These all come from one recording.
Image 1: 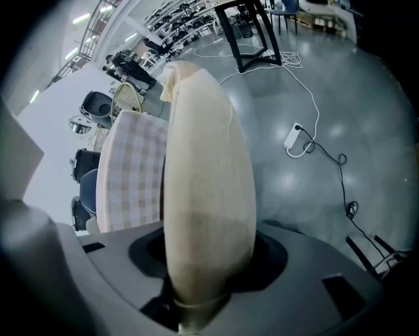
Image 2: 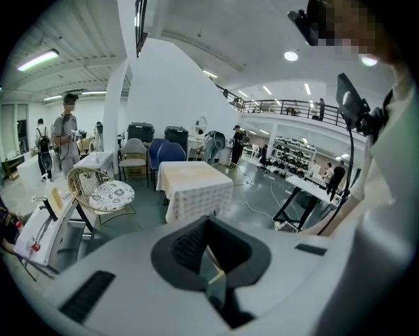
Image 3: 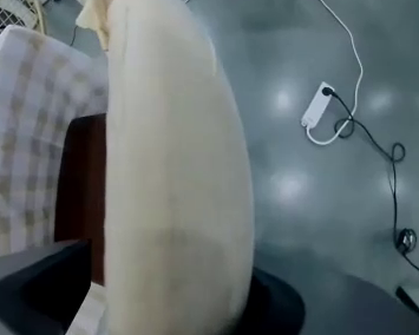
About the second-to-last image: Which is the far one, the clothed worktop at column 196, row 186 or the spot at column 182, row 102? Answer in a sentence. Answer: The more distant is the spot at column 182, row 102.
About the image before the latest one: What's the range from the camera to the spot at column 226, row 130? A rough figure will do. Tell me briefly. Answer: Approximately 149 inches.
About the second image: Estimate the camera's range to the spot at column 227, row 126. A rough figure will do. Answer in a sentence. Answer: It's roughly 146 inches from the lens.
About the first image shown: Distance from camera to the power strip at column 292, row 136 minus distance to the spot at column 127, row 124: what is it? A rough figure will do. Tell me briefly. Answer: 8 inches more distance.
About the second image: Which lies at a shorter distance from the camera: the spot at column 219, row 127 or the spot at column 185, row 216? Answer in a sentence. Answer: It looks like the spot at column 185, row 216 is nearer.
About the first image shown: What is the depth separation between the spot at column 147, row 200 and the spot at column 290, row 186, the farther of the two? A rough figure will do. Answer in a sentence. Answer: It's 5 inches farther away.
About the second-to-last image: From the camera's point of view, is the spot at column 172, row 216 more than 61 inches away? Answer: No
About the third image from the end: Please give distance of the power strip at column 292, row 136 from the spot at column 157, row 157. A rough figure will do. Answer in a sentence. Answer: My estimate is 31 inches.
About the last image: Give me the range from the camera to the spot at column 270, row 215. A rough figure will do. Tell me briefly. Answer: About 25 inches from the camera.
